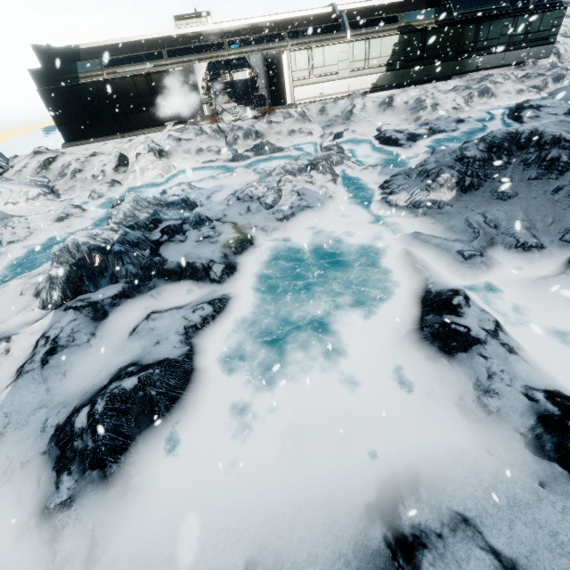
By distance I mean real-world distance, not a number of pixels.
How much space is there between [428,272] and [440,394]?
2.56 m

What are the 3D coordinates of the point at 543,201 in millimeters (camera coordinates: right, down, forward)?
(5617, -1808, 6188)

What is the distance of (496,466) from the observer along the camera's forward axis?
9.80 ft

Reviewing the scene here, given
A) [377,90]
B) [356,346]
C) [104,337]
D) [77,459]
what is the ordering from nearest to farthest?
[77,459]
[356,346]
[104,337]
[377,90]

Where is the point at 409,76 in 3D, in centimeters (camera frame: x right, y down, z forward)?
(815, -1369, 1869)

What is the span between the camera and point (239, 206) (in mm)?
8891

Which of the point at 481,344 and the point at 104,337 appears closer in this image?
the point at 481,344

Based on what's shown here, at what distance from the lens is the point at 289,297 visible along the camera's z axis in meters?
5.86

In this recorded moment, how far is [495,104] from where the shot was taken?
1559 cm

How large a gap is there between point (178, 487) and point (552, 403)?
14.5 ft

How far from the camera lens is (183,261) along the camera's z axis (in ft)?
20.9

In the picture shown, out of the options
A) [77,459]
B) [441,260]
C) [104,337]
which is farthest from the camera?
[441,260]

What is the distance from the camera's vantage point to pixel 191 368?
4.31 m

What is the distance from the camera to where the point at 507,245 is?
572 cm

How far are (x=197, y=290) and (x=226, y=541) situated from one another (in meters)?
4.16

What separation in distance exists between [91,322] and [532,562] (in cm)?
660

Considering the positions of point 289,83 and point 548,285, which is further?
point 289,83

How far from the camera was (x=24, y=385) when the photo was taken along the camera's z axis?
444 centimetres

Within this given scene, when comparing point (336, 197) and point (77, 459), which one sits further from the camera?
point (336, 197)

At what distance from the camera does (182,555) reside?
9.15 feet

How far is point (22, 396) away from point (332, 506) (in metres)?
4.69

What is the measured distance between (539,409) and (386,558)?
2.36m

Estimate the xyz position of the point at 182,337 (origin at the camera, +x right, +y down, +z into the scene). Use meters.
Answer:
(-1.73, 0.89, 4.78)
